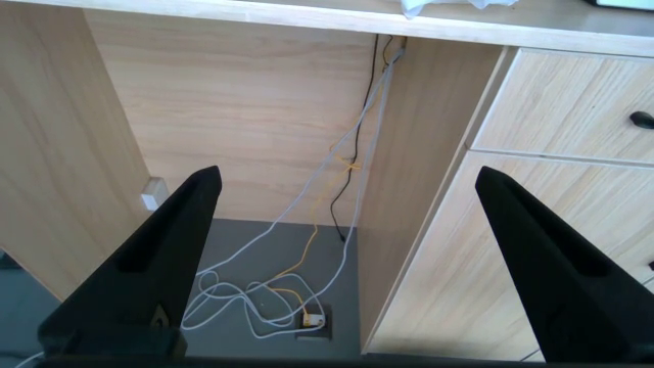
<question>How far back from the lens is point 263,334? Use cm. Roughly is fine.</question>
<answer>107</answer>
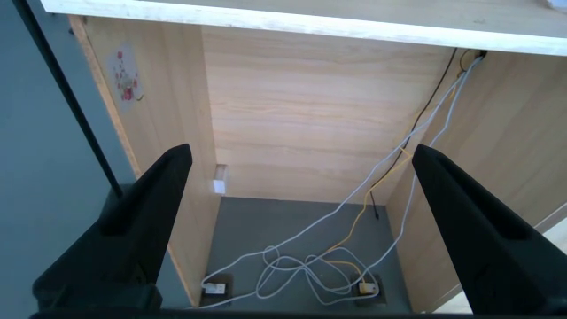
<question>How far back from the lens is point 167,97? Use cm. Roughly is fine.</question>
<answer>57</answer>
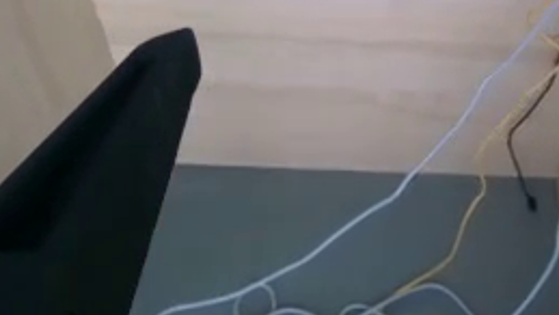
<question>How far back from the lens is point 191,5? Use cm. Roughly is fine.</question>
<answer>106</answer>
